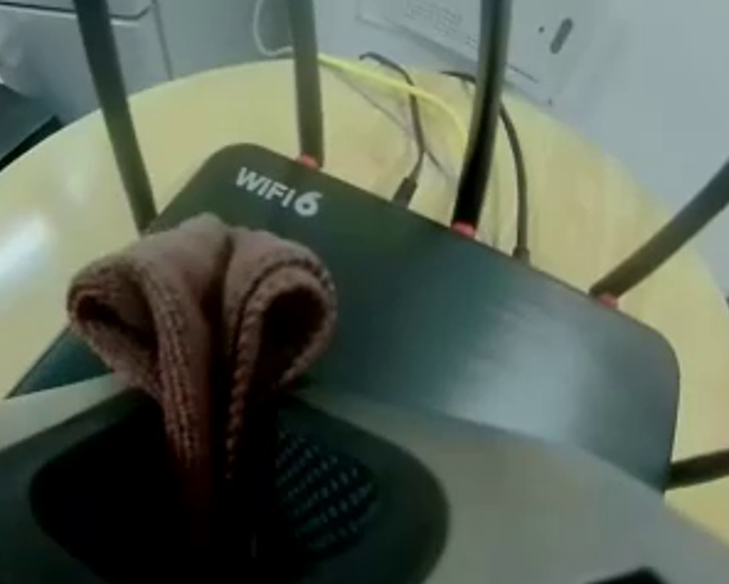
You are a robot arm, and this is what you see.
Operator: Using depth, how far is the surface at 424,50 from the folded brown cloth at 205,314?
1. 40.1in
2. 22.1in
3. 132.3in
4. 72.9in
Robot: 2.
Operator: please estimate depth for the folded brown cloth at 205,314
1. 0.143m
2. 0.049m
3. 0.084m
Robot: 3.
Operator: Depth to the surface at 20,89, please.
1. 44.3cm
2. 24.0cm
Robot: 1.
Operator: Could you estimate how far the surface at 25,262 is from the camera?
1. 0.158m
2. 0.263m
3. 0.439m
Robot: 1.
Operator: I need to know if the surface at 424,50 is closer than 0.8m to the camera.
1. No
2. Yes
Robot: 2.
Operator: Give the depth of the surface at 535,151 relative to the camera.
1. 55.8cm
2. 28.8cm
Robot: 2.
